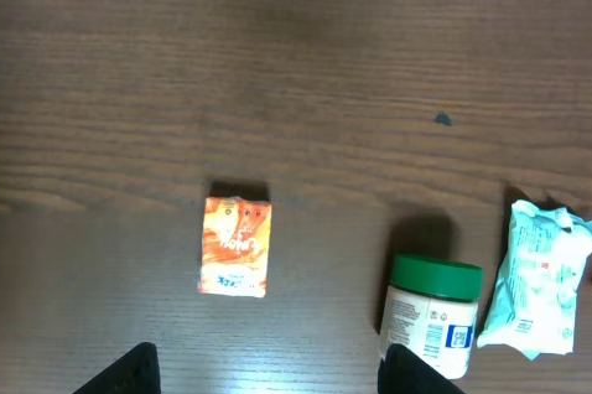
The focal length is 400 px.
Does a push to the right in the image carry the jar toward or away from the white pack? Toward
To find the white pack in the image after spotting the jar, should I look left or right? Right
